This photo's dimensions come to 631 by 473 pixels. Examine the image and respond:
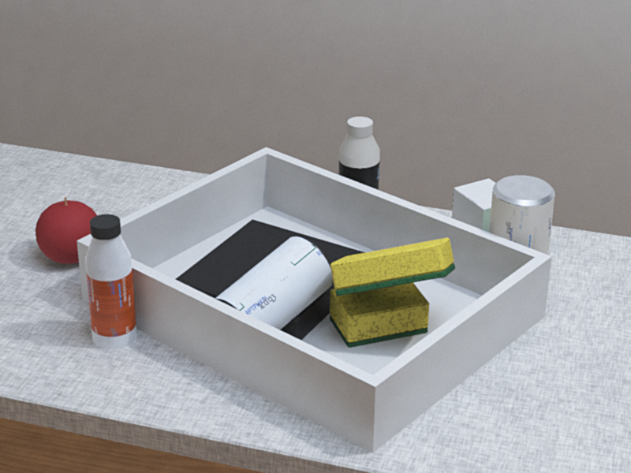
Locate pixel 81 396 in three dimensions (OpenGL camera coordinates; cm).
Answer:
(-22.8, -15.6, -127.3)

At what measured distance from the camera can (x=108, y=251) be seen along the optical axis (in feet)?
4.242

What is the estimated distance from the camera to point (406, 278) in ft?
4.218

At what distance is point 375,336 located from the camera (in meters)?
1.345

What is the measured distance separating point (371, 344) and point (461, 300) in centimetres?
13.1

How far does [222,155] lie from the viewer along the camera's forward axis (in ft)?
6.759

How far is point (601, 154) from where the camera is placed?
1.868m

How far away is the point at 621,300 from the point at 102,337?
560 millimetres

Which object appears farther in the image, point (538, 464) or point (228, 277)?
point (228, 277)

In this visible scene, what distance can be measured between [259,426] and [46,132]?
1.045m

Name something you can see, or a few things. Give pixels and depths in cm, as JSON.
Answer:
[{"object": "bottle", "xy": [110, 284], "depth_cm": 130.5}, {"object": "can", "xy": [281, 283], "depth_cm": 130.9}]

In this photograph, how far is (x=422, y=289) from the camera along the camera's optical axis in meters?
1.441

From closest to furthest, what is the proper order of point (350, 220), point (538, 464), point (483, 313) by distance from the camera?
point (538, 464) < point (483, 313) < point (350, 220)

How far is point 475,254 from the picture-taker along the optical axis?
1.415 m

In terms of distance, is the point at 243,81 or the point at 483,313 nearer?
the point at 483,313

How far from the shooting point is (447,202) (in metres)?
1.979

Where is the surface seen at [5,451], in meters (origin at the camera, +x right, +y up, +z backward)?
(-0.565, -0.392, -2.382)

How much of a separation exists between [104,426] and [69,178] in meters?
0.506
